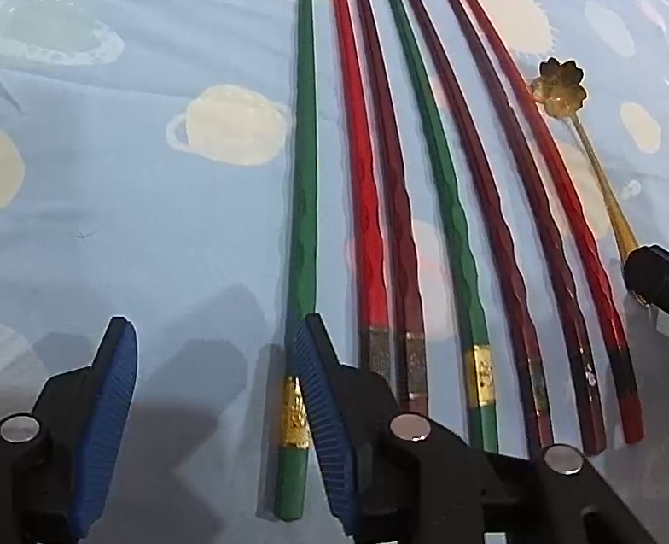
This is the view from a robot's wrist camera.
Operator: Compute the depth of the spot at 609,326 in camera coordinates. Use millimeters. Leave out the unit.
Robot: 192
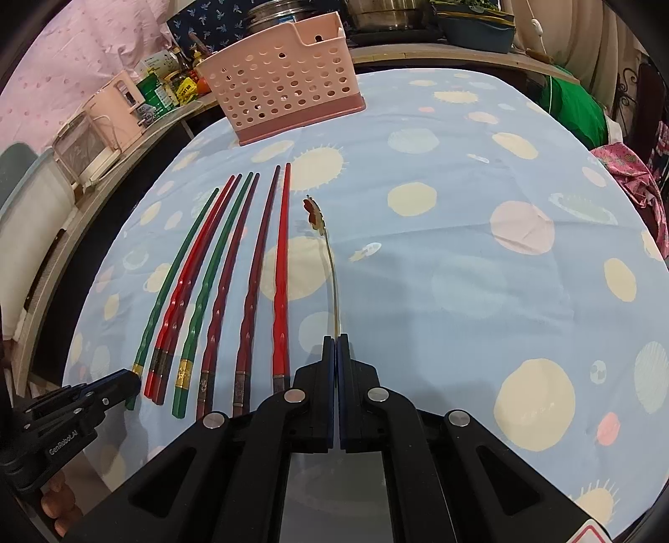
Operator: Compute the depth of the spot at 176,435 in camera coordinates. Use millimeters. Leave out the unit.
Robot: 121
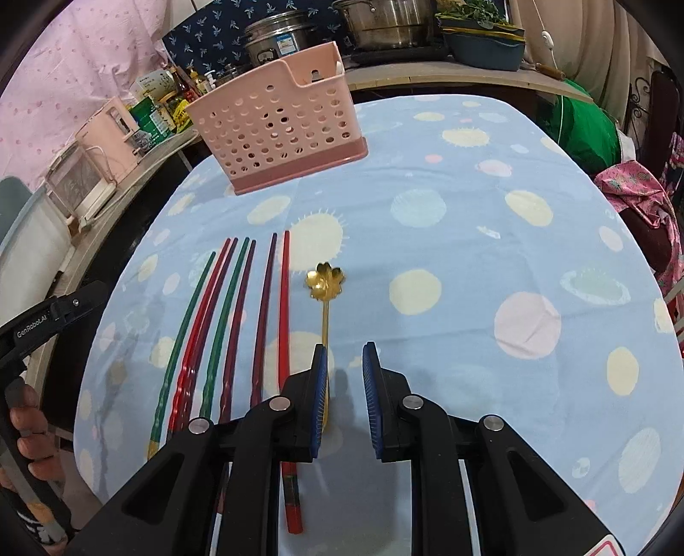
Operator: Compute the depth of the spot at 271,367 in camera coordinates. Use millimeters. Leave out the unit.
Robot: 170
